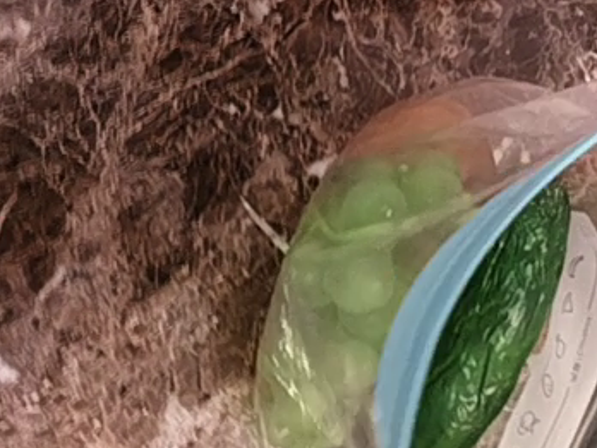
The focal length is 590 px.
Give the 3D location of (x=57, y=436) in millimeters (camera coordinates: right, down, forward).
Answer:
(-99, 86, 216)

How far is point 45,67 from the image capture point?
0.760 feet

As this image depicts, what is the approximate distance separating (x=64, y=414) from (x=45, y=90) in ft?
0.433

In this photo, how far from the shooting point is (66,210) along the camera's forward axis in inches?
8.99

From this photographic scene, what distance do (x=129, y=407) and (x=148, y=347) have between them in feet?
0.086

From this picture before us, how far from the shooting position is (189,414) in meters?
0.232

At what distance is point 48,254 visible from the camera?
0.736 ft

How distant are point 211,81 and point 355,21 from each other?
79 millimetres

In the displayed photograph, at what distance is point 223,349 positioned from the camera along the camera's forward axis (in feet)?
0.785

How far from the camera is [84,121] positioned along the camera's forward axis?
0.234m

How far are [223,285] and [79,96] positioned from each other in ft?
0.327

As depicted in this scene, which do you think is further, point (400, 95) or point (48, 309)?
point (400, 95)

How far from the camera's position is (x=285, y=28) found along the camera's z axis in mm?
264

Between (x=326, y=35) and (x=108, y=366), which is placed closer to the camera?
(x=108, y=366)

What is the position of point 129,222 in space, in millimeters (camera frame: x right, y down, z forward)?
(-69, 0, 235)

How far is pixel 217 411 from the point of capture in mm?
235

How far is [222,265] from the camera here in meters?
0.244

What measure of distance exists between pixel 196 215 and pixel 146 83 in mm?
61

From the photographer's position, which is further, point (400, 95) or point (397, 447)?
point (400, 95)

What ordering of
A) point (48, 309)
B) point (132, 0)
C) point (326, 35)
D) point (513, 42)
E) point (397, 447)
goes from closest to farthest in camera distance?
point (397, 447) → point (48, 309) → point (132, 0) → point (326, 35) → point (513, 42)

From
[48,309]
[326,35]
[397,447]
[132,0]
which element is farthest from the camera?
[326,35]

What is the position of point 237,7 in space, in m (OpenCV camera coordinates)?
(-0.030, -0.099, 0.258)

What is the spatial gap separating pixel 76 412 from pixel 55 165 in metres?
0.099
